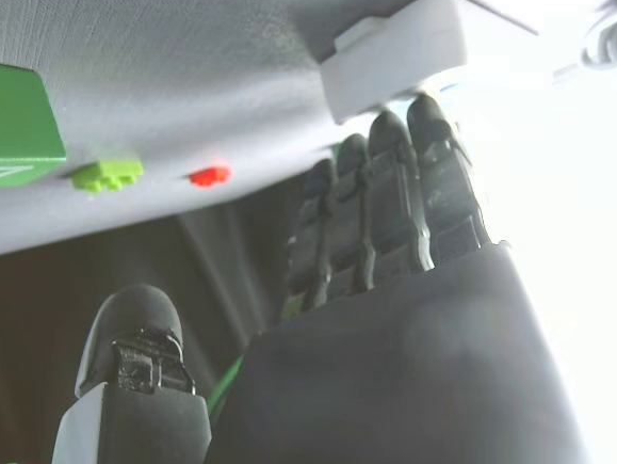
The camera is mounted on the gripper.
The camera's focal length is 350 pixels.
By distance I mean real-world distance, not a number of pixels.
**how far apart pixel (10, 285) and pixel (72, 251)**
Around 11.1 cm, point to point.

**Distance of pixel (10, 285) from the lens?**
I'd say 63.9 cm.

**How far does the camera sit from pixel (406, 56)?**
Estimated at 13.8 cm.

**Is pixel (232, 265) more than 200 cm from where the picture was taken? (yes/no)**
No.

